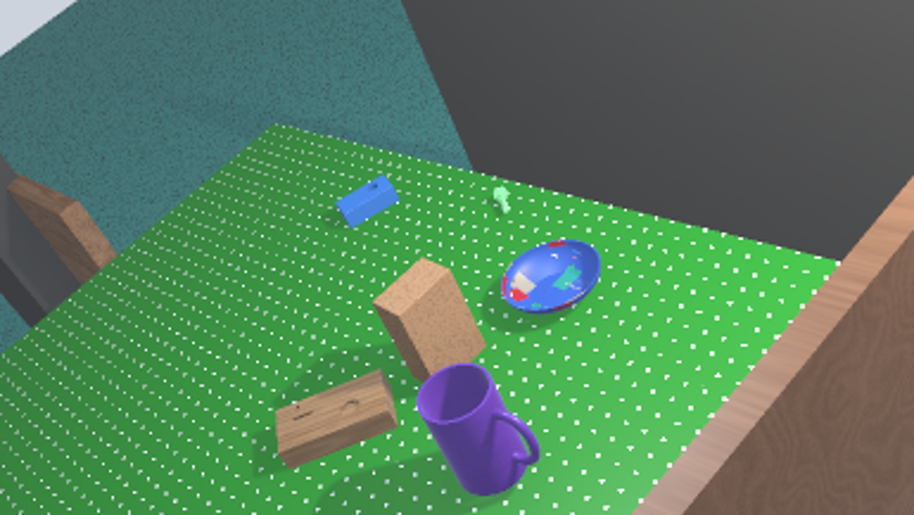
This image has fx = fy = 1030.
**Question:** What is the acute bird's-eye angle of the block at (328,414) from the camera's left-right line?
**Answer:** About 11°.

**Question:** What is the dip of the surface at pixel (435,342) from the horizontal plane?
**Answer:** About 90°.

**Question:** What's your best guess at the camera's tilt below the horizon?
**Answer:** About 36°.

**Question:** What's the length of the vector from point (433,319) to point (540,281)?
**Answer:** About 17.5 cm.

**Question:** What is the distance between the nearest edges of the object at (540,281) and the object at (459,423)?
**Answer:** About 15.6 cm.

